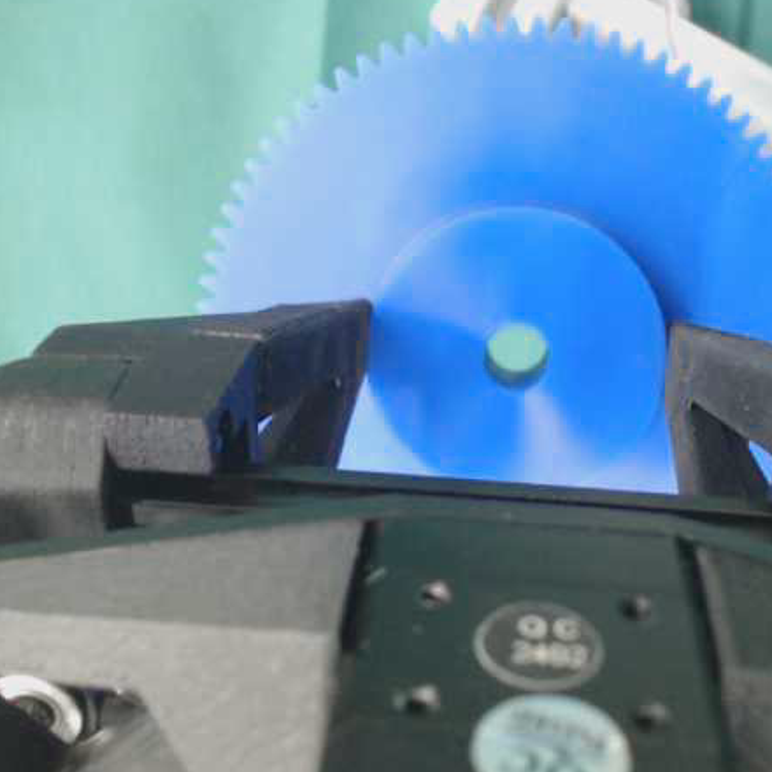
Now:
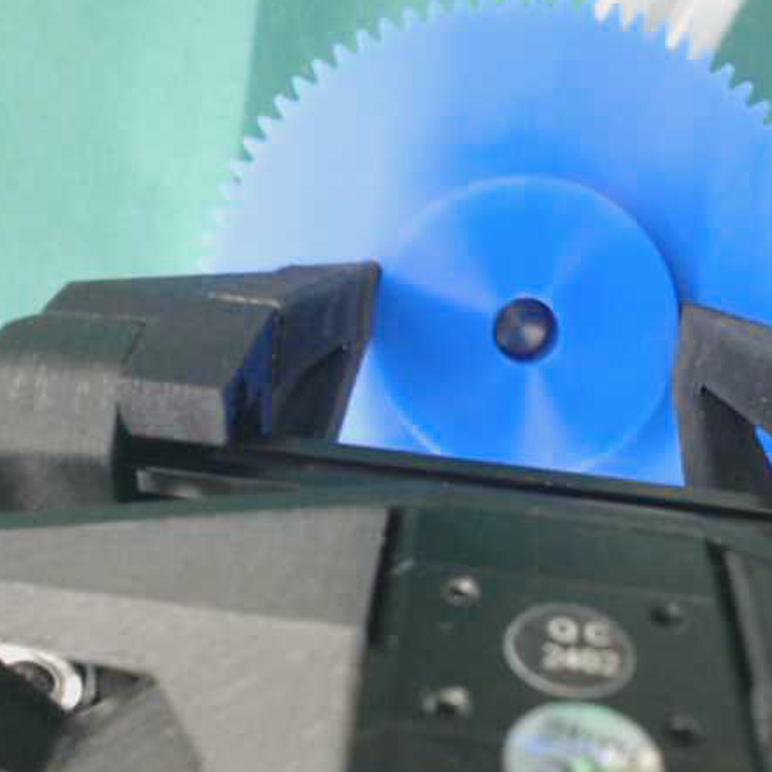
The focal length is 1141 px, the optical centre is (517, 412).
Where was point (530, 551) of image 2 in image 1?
moved
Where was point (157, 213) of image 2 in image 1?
out of view
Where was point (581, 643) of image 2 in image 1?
moved
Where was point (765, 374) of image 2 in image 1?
moved
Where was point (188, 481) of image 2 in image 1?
moved
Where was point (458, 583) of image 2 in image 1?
moved
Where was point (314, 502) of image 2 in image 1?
moved
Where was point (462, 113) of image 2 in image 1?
out of view
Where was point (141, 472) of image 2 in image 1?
moved
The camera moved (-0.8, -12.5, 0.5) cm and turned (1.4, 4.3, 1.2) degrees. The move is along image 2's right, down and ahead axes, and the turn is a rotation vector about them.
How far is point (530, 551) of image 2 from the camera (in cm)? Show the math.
In image 1: it moved, so can't triangulate
Depth by eye ≈ 9.3 cm
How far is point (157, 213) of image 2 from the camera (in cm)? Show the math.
In image 1: out of view, so can't triangulate
Depth by eye ≈ 27.0 cm
